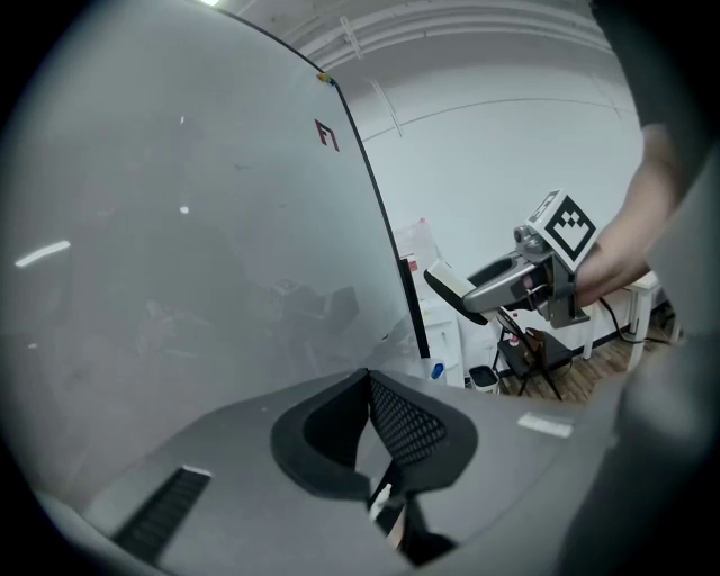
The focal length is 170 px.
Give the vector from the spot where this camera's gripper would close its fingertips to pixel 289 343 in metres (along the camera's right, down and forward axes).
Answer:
(-0.068, -0.006, 0.022)

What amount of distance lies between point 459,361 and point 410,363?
33.68 inches

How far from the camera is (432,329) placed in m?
0.969

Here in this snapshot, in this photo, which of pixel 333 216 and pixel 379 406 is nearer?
pixel 379 406

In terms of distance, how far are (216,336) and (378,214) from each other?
1.123 feet

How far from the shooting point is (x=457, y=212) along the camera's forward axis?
3.364 ft

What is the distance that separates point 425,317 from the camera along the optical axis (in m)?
0.964

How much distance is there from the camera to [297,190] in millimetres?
167

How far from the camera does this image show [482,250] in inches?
39.98

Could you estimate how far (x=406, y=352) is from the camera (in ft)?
1.099

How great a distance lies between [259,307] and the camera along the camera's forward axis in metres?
0.117

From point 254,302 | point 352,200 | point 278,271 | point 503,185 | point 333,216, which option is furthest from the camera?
point 503,185

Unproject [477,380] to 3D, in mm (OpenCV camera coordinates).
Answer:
(864, 703, 1034)

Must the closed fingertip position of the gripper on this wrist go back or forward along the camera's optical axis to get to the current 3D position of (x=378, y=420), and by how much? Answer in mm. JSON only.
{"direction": "back", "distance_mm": 19}

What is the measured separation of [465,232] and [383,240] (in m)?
1.003

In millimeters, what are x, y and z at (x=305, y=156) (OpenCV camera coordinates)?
(-73, -169, 184)

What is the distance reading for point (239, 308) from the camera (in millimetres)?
104

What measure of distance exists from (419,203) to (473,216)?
1.269ft

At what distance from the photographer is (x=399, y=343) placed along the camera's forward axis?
1.030ft

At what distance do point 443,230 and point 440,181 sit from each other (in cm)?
34.9

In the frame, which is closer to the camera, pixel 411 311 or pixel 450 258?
pixel 411 311

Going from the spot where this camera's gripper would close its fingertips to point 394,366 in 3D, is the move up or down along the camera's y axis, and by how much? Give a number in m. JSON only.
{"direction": "down", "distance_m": 0.086}

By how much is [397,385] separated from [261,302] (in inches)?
4.36

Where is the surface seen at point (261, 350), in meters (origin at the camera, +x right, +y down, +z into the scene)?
(-0.074, 0.047, 0.111)

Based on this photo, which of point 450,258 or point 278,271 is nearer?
point 278,271

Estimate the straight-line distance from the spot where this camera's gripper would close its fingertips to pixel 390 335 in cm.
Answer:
18.7

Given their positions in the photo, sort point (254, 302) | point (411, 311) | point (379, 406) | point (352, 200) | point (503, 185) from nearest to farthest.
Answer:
point (379, 406) → point (254, 302) → point (352, 200) → point (411, 311) → point (503, 185)
